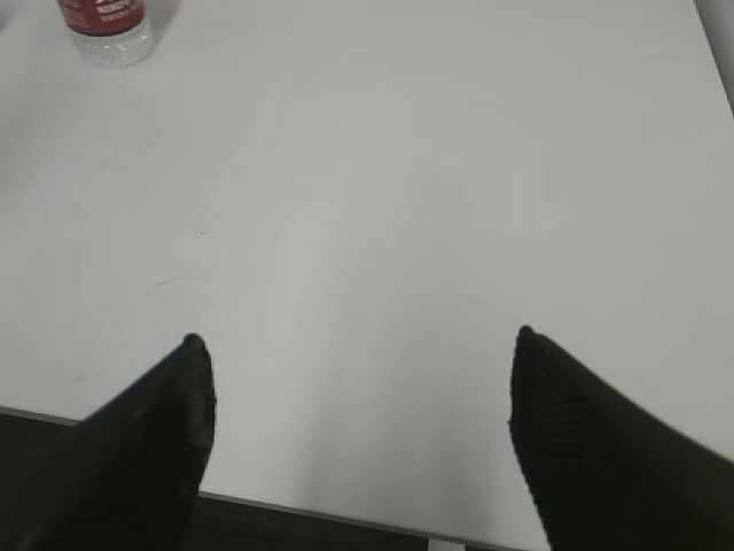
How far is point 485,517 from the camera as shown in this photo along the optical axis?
297 millimetres

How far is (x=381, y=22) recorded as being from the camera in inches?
20.99

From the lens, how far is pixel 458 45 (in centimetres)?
52.3

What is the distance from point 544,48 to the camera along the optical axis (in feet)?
1.739

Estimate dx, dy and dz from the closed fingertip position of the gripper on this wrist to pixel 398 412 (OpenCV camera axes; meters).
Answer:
(0.018, 0.066, 0.203)

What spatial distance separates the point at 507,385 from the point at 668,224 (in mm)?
190

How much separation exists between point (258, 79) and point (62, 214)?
190 millimetres

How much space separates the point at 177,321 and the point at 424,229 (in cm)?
17.7

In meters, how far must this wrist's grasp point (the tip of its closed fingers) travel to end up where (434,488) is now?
0.210

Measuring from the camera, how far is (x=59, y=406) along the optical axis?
0.308 metres

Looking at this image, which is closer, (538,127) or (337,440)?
(337,440)

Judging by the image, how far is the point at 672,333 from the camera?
1.215ft

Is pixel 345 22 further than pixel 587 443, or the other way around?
pixel 345 22

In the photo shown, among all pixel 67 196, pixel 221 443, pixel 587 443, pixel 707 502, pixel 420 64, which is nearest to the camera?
pixel 707 502

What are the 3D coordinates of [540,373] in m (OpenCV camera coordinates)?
(0.031, 0.022, 0.104)

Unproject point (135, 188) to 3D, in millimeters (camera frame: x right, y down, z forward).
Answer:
(-165, -47, 400)

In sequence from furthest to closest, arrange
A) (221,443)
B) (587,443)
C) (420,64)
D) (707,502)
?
1. (420,64)
2. (221,443)
3. (587,443)
4. (707,502)

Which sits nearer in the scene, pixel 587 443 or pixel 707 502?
pixel 707 502

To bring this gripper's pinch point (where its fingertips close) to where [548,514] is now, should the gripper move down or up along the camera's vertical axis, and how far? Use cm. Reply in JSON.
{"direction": "down", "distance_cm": 2.2}

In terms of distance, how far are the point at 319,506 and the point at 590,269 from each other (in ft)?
0.781

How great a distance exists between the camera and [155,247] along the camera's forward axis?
37.3 centimetres

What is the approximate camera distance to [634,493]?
73 millimetres

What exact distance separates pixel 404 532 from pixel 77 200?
300 millimetres

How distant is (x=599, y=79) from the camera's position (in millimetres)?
511

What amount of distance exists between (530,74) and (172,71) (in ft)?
1.020

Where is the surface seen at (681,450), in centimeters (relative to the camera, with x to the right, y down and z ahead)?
(4.2, 2.7, 7.7)

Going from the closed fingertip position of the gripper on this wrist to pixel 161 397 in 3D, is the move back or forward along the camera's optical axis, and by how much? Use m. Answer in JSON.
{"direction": "back", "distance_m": 0.029}
